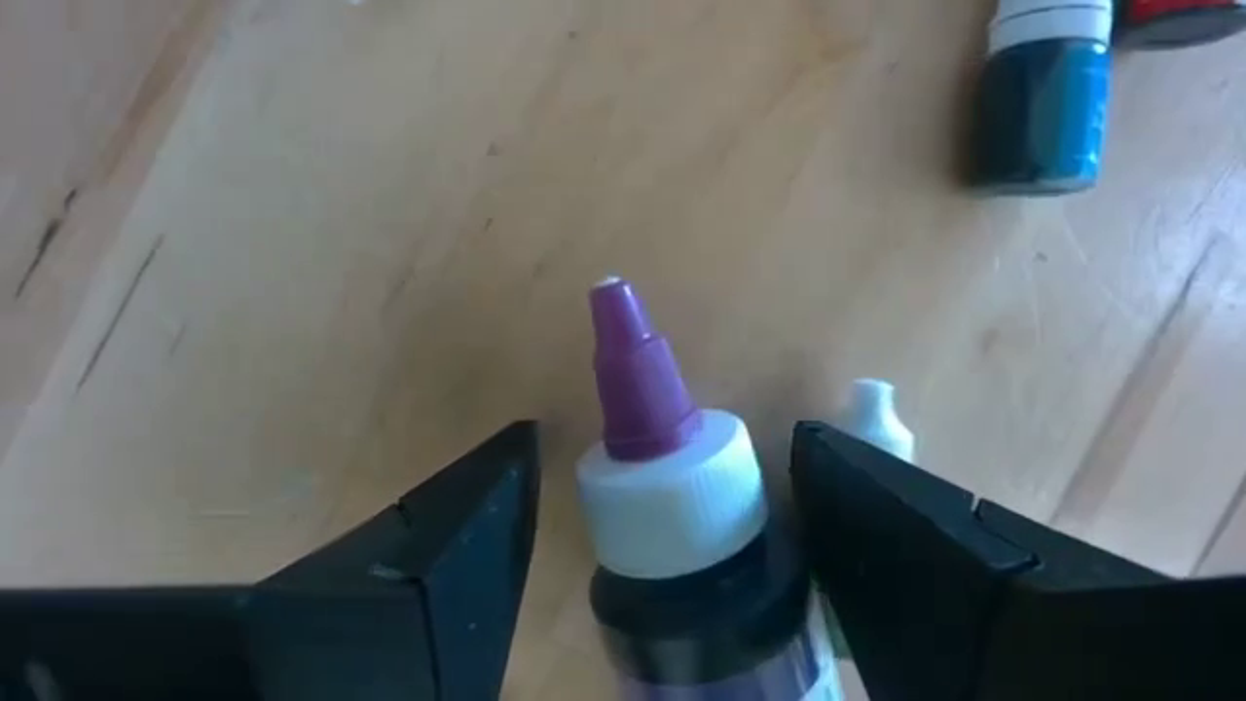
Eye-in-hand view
**Question:** Along whichever side is longest, how long is the purple cap, in centimeters? Number only.
**Answer:** 2.3

**Question:** Estimate depth: the purple cap. I need it in centimeters. Number only.
**Answer:** 8.9

**Question:** How far should the jaws open to grab the purple cap, in centimeters? Number only.
**Answer:** 1.1

